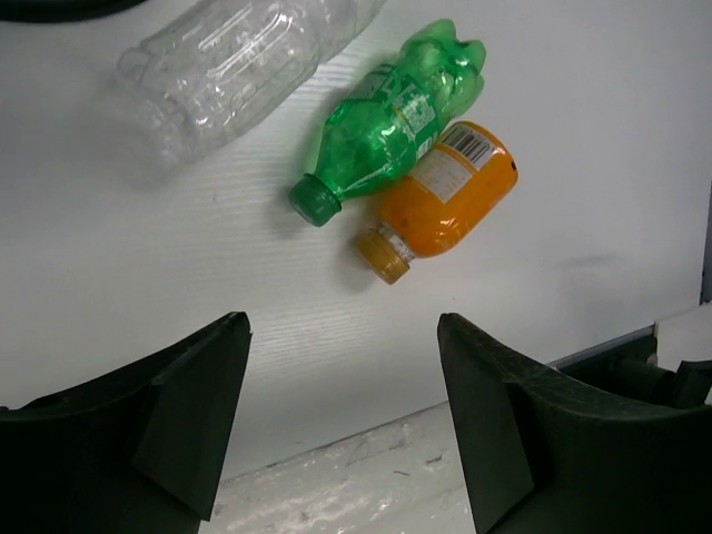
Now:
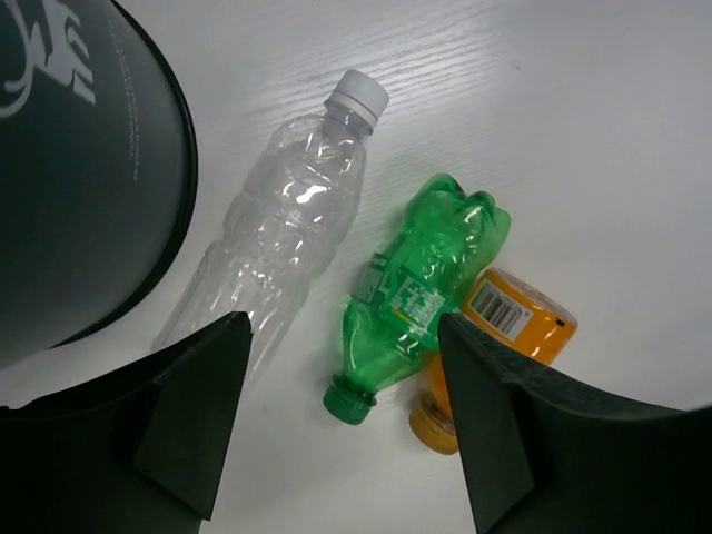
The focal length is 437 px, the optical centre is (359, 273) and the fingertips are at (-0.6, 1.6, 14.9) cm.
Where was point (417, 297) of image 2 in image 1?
[416, 103]
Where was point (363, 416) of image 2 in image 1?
[327, 218]
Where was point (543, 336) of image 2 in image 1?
[500, 172]
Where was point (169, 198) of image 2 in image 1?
out of view
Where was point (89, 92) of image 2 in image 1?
out of view
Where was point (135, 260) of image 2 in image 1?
out of view
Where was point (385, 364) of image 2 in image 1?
[363, 169]
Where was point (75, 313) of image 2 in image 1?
out of view
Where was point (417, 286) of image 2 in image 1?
[419, 93]
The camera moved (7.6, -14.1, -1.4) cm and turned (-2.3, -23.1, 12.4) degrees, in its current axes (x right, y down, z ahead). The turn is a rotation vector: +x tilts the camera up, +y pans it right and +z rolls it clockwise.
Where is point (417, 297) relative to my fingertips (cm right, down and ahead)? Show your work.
Same point in image 1: (416, 103)
Lens distortion: small
Without the rotation = (416, 103) rotated by (2.3, 23.1, -12.4) degrees = (569, 28)
Shift in y = 28 − 297 = -269 px
Pixels from centre = 28 − 273 = -245 px
Depth = (focal length × move down − pixels from centre × move ahead) / shift = (437 × (-14.1) − (-245) × (-1.4)) / (-269) = (-6161.7 − 343) / (-269) = -6504.7 / (-269) = 24.2 cm
Right of the camera = (x − centre x) × depth / focal length = (417 − 359) × 24.2 / 437 = 3.2 cm
Down from the camera = (y − centre y) × depth / focal length = (297 − 273) × 24.2 / 437 = 1.3 cm
From the fingertips = (right, down, depth) − fingertips = (3.2, 1.3, 24.2) − (-0.6, 1.6, 14.9) = (3.8, -0.3, 9.3) cm
Between the fingers? no
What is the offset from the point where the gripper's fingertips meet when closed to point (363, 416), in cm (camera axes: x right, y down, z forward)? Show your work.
Same point in image 1: (327, 218)
Lens distortion: small
Without the rotation = (327, 218) rotated by (2.3, 23.1, -12.4) degrees = (493, 186)
Shift in y = 186 − 416 = -230 px
Pixels from centre = 186 − 273 = -87 px
Depth = (focal length × move down − pixels from centre × move ahead) / shift = (437 × (-14.1) − (-87) × (-1.4)) / (-230) = (-6161.7 − 121.8) / (-230) = -6283.5 / (-230) = 27.3 cm
Right of the camera = (x − centre x) × depth / focal length = (363 − 359) × 27.3 / 437 = 0.2 cm
Down from the camera = (y − centre y) × depth / focal length = (416 − 273) × 27.3 / 437 = 8.9 cm
From the fingertips = (right, down, depth) − fingertips = (0.2, 8.9, 27.3) − (-0.6, 1.6, 14.9) = (0.8, 7.3, 12.4) cm
Between the fingers? no
